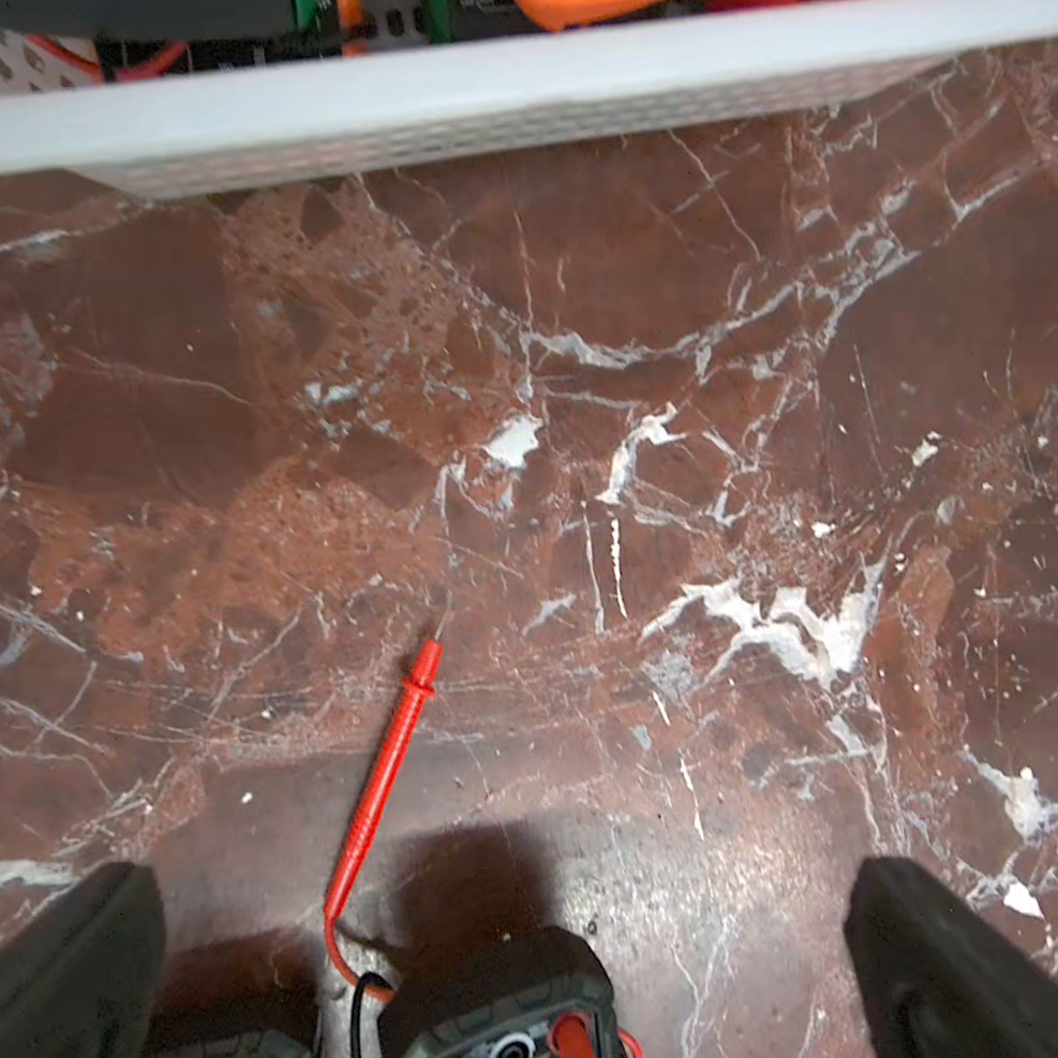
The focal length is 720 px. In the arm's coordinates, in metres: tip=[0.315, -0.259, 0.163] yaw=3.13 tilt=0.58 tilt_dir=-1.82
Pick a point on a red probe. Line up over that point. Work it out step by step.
Red probe: pixel (418, 687)
Spot straight below the gripper: (436, 696)
Gap right in the image ≈ -0.006 m
Gap up in the image ≈ 0.004 m
Image right, in the arm's axes = (cos(yaw), sin(yaw)) = (cos(3.13), sin(3.13)) = (-1.000, 0.012)
Image up, in the arm's axes = (-sin(yaw), cos(yaw)) = (-0.012, -1.000)
Move = gap right × image right + gap up × image up = -0.006 × (-1.000, 0.012) + 0.004 × (-0.012, -1.000) = (0.006, -0.004) m
Goal = tip + move = (0.315, -0.259) + (0.006, -0.004) = (0.321, -0.263) m
Length of the move = √(0.006² + (-0.004)²) = 0.007 m
Lined up already (within 0.02 m)? 0.007 < 0.02, so yes
